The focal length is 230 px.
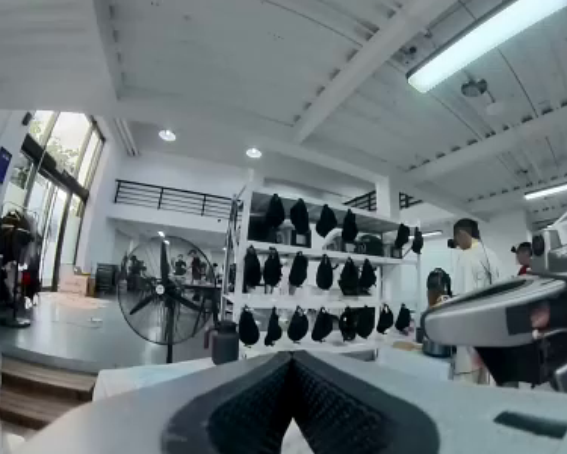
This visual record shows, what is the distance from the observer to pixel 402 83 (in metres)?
1.77

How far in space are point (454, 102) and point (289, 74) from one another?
163.9cm

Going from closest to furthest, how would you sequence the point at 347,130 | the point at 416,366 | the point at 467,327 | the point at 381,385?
the point at 381,385 < the point at 467,327 < the point at 416,366 < the point at 347,130

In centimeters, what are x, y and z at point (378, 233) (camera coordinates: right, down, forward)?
(111.5, 7.4, 255.6)

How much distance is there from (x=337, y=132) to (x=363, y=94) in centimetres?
67.5

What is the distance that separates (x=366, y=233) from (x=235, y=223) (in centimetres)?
146.3

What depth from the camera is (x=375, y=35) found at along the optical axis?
1326 mm

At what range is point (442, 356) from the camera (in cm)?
135.3

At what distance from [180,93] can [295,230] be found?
184.6cm

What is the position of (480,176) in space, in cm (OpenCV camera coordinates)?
(315.7, -85.4, 297.6)

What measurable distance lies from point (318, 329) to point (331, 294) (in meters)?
0.33

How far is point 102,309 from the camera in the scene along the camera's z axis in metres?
2.85

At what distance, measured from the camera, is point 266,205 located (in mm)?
1859

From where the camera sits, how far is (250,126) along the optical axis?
238.1cm

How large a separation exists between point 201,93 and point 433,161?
3.11 meters

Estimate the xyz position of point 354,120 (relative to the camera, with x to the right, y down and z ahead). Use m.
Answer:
(0.793, -1.208, 2.397)

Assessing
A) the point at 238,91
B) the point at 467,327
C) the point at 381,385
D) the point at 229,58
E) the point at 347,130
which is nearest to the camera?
the point at 381,385

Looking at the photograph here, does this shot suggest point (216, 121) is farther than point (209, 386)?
Yes

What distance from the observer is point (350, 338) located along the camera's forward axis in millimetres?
1787

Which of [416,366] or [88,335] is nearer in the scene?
[416,366]

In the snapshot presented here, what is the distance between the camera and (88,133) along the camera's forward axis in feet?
14.04

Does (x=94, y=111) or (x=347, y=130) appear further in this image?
(x=347, y=130)

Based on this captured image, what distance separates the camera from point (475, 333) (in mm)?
110
